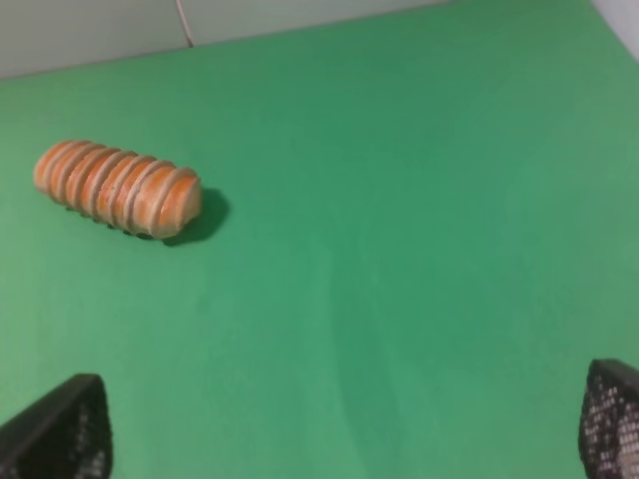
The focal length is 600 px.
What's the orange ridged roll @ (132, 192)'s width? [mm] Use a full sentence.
The estimated width of the orange ridged roll @ (132, 192) is 60 millimetres.

